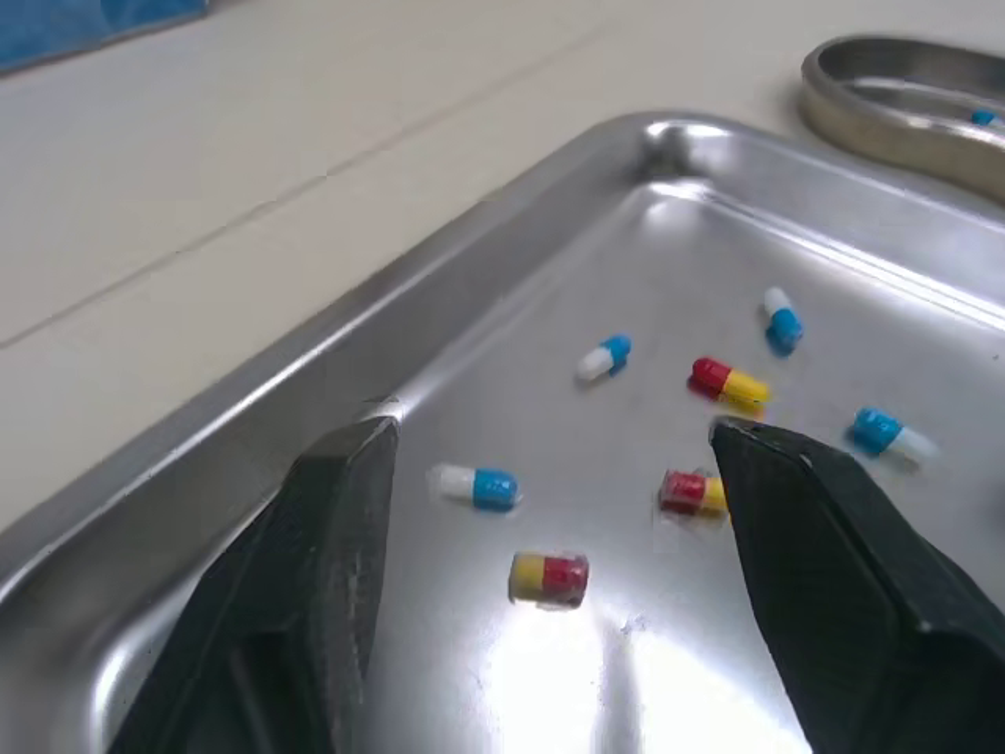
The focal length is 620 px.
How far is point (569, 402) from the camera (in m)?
0.175
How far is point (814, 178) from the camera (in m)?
0.231
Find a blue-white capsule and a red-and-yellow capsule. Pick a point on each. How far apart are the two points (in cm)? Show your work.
Blue-white capsule: pixel (782, 322), depth ≈ 19.4 cm
Red-and-yellow capsule: pixel (713, 377), depth ≈ 17.9 cm
Offset in the image plane ≈ 3.2 cm
Depth offset = 19.4 - 17.9 = 1.5 cm
Distance = sqrt(offset in the image plane^2 + depth offset^2) = sqrt(3.2^2 + 1.5^2) = 3.5 cm
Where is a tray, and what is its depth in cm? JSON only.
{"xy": [654, 228], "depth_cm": 23.3}
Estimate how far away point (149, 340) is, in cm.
18.3
